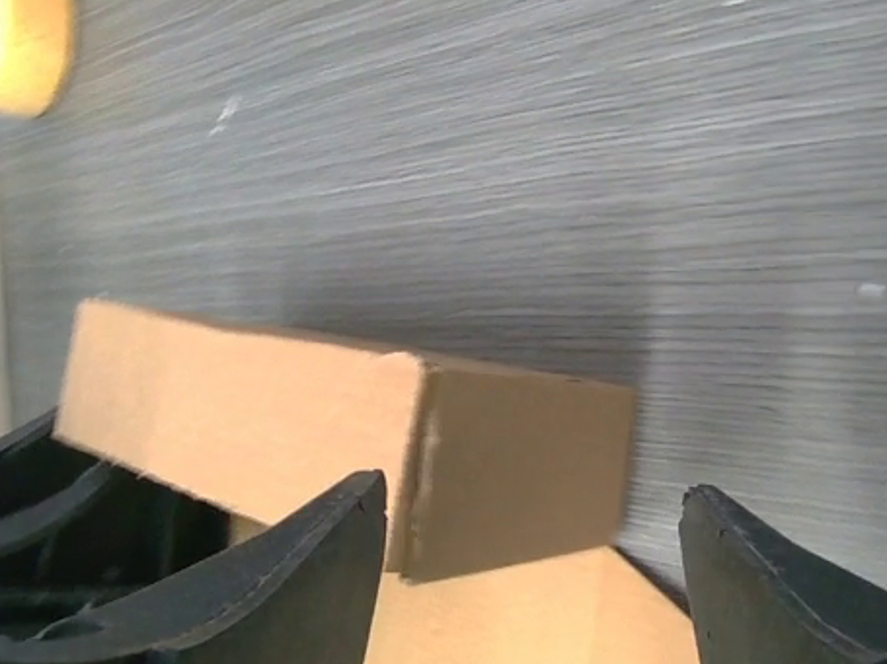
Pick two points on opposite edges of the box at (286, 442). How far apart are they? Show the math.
True size ≈ 19.9 cm
Endpoints: (60, 403), (623, 501)
Apparent size = √((623 − 60)² + (501 − 403)²) = 571 px
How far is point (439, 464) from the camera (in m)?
0.173
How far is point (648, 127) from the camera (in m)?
0.232
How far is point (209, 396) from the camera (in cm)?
21.4
